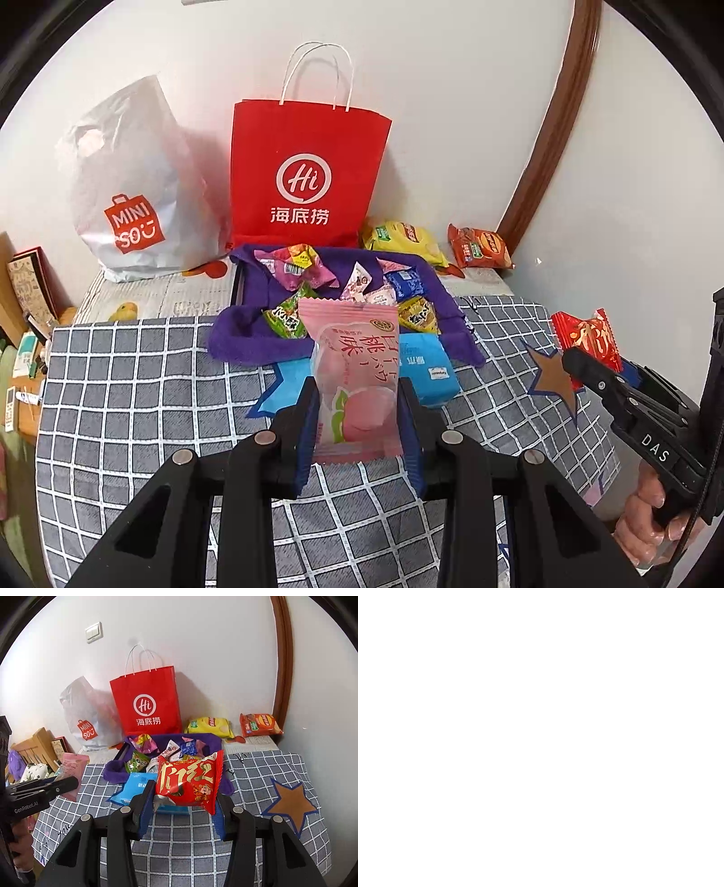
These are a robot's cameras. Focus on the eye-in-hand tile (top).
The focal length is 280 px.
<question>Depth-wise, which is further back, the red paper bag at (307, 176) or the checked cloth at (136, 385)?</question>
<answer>the red paper bag</answer>
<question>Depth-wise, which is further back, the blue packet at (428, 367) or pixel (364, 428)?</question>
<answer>the blue packet at (428, 367)</answer>
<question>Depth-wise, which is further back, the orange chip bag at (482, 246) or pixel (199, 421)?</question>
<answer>the orange chip bag at (482, 246)</answer>
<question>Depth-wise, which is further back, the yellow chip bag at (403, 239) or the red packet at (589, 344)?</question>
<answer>the yellow chip bag</answer>
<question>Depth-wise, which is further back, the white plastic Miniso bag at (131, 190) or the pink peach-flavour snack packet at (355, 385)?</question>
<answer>the white plastic Miniso bag</answer>
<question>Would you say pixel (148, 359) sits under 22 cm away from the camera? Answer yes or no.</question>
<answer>no</answer>
